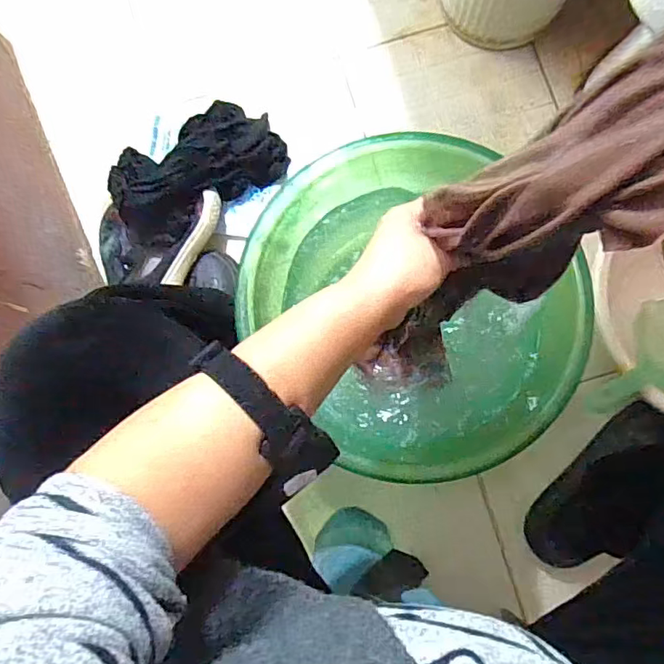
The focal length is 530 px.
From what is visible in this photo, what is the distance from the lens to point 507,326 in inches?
24.28

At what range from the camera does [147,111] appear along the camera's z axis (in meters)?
0.856

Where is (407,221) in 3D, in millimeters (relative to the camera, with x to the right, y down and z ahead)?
(53, -78, 376)

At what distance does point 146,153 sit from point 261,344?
0.638 metres

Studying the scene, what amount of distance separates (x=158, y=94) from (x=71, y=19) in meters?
0.210

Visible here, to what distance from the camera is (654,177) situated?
18.2cm

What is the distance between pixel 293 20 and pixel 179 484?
0.854m

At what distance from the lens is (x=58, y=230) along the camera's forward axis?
0.732 m

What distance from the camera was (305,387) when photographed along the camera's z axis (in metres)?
0.319

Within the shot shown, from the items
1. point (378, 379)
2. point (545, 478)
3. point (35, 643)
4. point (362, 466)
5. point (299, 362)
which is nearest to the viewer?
point (35, 643)

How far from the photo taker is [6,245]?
0.570m

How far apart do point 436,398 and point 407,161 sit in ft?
0.889

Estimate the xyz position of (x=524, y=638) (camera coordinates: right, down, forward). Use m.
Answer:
(0.126, 0.202, 0.352)

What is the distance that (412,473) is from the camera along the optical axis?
0.541 m

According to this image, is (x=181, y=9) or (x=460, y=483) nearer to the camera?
(x=460, y=483)

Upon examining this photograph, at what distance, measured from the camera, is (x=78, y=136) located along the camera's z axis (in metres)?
0.840

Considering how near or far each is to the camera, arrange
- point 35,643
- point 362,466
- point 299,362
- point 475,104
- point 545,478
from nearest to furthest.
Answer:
1. point 35,643
2. point 299,362
3. point 362,466
4. point 545,478
5. point 475,104

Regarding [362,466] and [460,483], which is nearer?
[362,466]

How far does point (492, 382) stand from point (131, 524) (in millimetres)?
455

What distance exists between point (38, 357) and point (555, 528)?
0.649m

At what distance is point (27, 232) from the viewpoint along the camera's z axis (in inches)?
24.81

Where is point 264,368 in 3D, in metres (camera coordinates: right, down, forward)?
(-0.038, 0.021, 0.305)

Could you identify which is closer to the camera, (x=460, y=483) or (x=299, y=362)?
(x=299, y=362)
